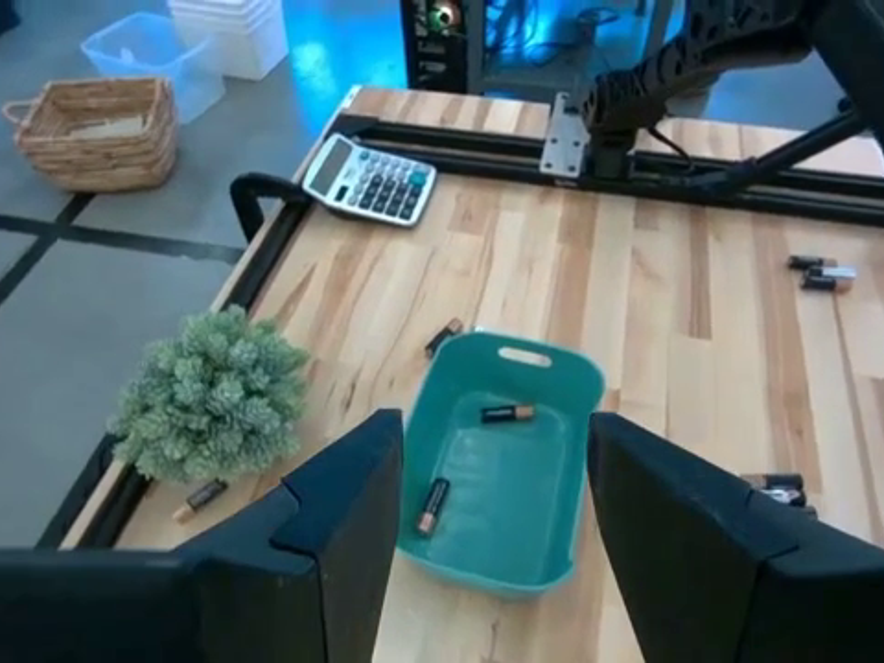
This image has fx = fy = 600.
Say whether the battery seen at (426, 525) is less than 32 centimetres from the pincer tips.
A: Yes
B: No
Answer: B: No
What's the camera depth reading for the teal tray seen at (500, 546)?
A: 82.9 centimetres
B: 49.1 centimetres
Answer: B: 49.1 centimetres
by how far is the teal tray above or below the gripper axis in the wrist cam image
A: down: 27.3 centimetres
B: up: 27.3 centimetres
Answer: A: down: 27.3 centimetres
